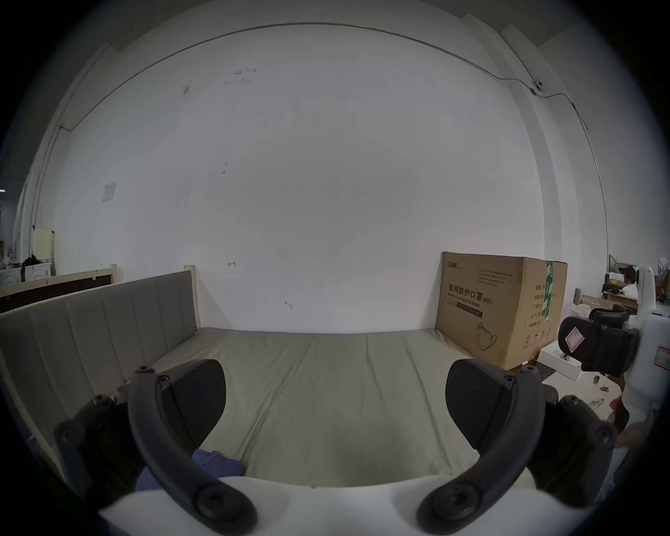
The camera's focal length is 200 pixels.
Give me the depth of point [478, 195]. A rough figure will do.
Roughly 109 centimeters from the viewpoint.
Give me the depth of point [398, 328]. A rough figure will do.
Roughly 114 centimeters from the viewpoint.
Give me the depth of point [432, 429]. A rough figure will do.
Roughly 38 centimeters from the viewpoint.
Give me the depth of point [290, 412]. A rough figure will do.
Roughly 47 centimeters from the viewpoint.
Give me the depth of point [192, 221]. A rough figure will do.
Roughly 99 centimeters from the viewpoint.
Give me the depth of point [443, 313]. A rough figure will do.
Roughly 110 centimeters from the viewpoint.
Are the camera and point [489, 273] separated by more than 32 centimeters? Write 1 for yes and 0 for no.
1
Measure how far point [478, 195] and point [398, 328] are from each other. A rough figure will do.
I'd say 108 centimeters.
